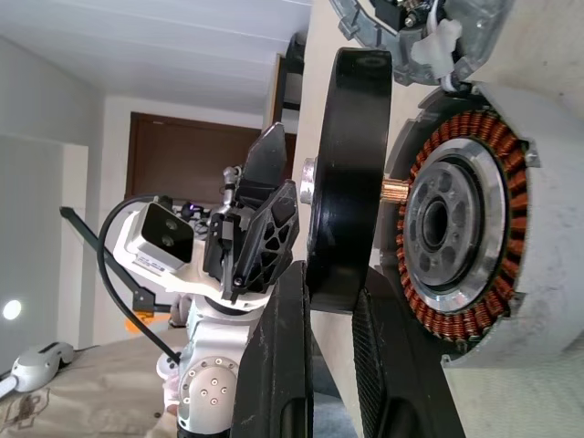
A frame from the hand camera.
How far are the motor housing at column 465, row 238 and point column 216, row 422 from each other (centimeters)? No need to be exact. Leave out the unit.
24

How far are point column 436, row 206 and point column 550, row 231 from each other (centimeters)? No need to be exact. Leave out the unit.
5

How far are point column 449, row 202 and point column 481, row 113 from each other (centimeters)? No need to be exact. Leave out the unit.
3

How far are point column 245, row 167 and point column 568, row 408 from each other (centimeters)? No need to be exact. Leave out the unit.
21

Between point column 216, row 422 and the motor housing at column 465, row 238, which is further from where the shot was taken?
point column 216, row 422

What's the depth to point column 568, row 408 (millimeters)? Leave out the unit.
96

